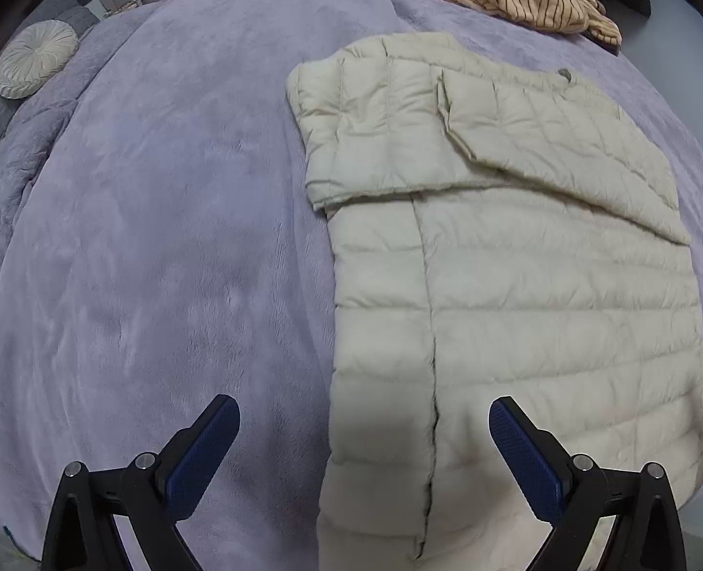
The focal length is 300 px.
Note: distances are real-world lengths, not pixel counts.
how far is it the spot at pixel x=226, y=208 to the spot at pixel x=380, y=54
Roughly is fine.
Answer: 8 inches
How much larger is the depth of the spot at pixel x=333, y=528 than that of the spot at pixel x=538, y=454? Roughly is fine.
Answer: 2 inches
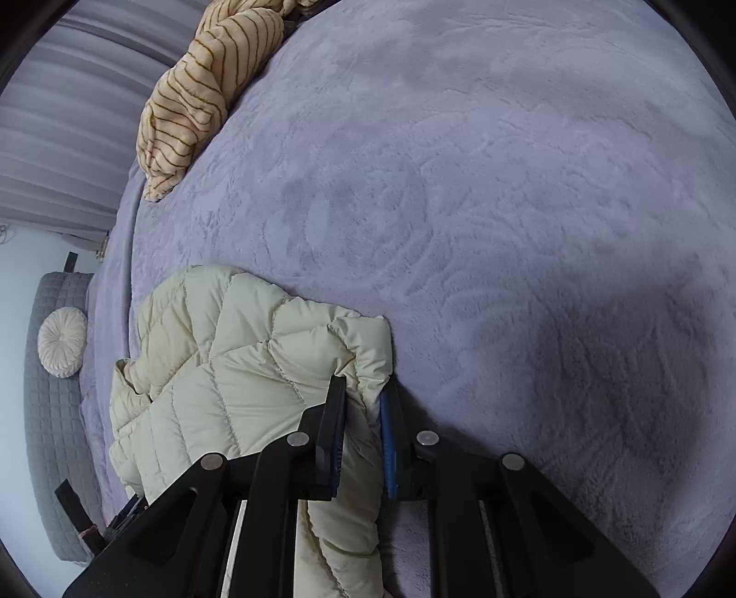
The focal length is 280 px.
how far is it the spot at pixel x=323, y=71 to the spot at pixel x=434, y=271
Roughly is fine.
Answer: 7 inches
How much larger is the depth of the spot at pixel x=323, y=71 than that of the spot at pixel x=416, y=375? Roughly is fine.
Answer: 2 inches
